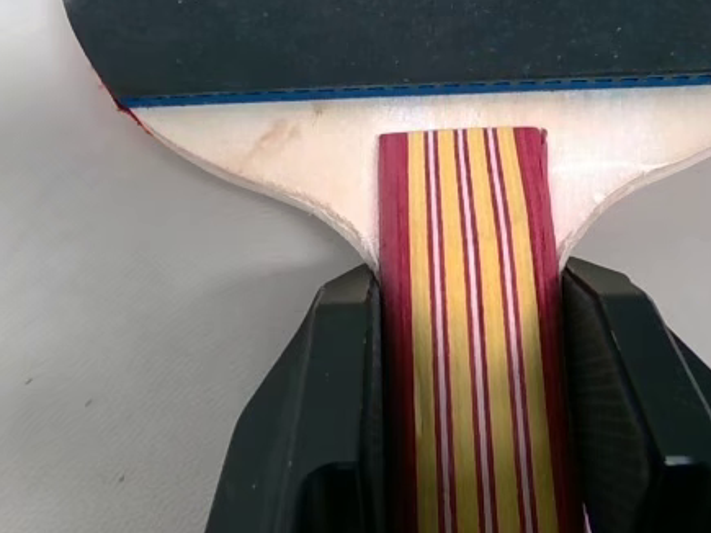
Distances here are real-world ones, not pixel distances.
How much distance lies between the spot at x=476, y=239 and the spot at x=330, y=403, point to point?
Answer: around 0.032 m
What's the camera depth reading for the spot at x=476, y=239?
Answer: around 0.085 m
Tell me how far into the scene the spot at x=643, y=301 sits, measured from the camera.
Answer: around 0.072 m
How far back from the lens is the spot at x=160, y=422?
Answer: around 0.106 m
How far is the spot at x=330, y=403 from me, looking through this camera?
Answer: around 0.065 m
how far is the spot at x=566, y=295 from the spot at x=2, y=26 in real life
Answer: around 0.117 m
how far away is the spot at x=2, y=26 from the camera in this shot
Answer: around 0.127 m
